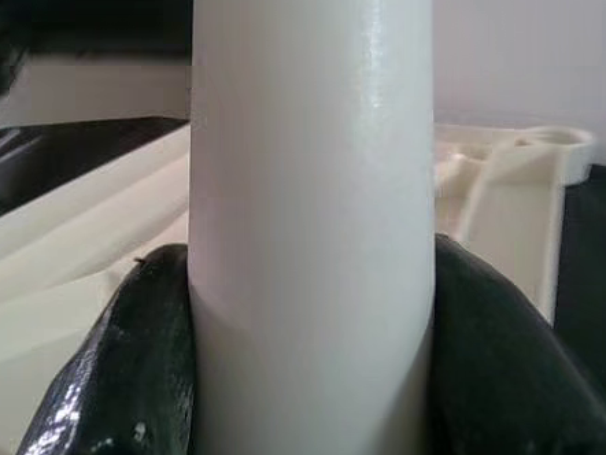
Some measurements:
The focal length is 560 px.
* **the point at x=325, y=292 range from camera:** 0.066 m
* **camera-to-point at x=509, y=170 distance:** 0.490 m
* **distance the point at x=325, y=292 to the point at x=513, y=320:** 0.022 m
* **estimated 3D distance, the point at x=362, y=291 to the point at x=546, y=333:** 0.022 m
* **lens-to-point at x=362, y=291 distance:** 0.067 m
